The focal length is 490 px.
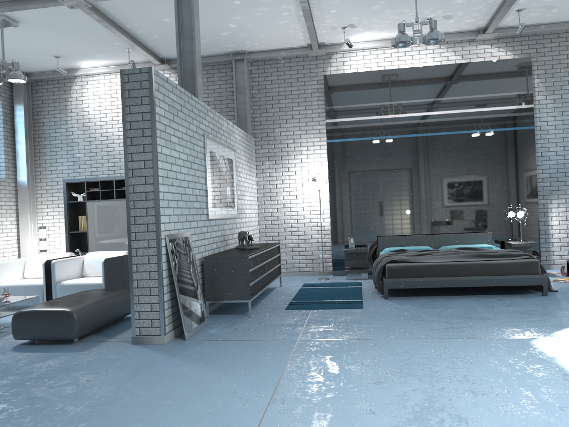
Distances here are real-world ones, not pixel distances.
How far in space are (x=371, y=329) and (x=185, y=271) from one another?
1880 mm

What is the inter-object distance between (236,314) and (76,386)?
2.41m

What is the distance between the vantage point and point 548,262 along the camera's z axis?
322 inches

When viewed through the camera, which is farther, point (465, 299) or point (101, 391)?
point (465, 299)

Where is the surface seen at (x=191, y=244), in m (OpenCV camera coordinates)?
(-0.98, 0.32, 5.18)

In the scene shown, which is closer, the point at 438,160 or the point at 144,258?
the point at 144,258

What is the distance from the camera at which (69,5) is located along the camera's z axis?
622 cm

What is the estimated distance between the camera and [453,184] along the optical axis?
8.25 m

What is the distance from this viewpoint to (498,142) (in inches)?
321

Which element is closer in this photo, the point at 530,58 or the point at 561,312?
the point at 561,312

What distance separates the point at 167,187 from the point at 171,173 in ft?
0.62

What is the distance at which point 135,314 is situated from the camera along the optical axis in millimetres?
4476

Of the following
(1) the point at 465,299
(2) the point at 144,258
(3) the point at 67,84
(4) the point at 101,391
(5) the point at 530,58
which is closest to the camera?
(4) the point at 101,391

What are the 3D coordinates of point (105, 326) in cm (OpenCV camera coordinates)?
(-192, 121, 529)

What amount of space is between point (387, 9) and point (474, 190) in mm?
3256

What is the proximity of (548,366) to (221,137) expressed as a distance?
4733 millimetres

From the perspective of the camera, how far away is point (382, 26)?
25.5 ft

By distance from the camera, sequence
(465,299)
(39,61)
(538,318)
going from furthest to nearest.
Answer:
(39,61) > (465,299) > (538,318)

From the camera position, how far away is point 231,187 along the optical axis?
23.1ft

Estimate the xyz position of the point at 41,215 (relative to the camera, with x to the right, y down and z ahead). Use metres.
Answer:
(-4.68, 0.04, 9.51)

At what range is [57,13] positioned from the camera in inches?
265

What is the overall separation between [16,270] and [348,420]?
5.92 m

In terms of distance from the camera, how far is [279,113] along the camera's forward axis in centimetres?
882
